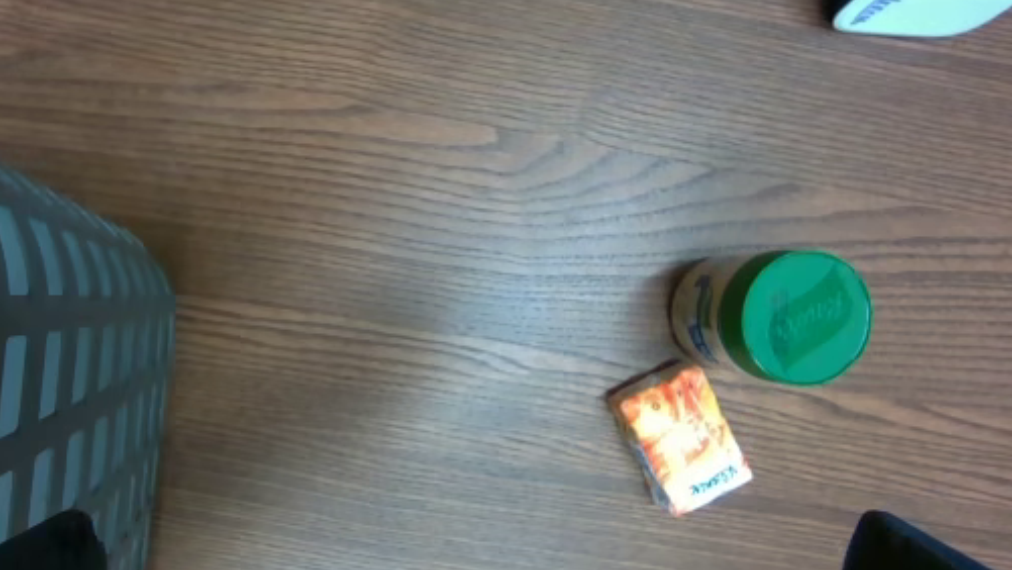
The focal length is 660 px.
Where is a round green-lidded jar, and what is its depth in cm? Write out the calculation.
Position in the image: (772, 310)
Opposite edges: (671, 318), (871, 318)
Span in pixels = 871 - 671 = 200 px
Actual span: about 9.9 cm
Depth = focal length * actual span / span in pixels = 660 * 9.9 / 200 = 32.7 cm
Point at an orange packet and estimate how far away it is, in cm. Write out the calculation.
Position in the image: (673, 427)
Opposite edges: (650, 375), (710, 500)
Span in pixels = sqrt((710 - 650)^2 + (500 - 375)^2) = 139 px
Actual span: about 7.9 cm
Depth = focal length * actual span / span in pixels = 660 * 7.9 / 139 = 37.5 cm
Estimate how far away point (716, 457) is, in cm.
36.6
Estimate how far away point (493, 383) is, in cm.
38.8
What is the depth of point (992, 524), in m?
0.412
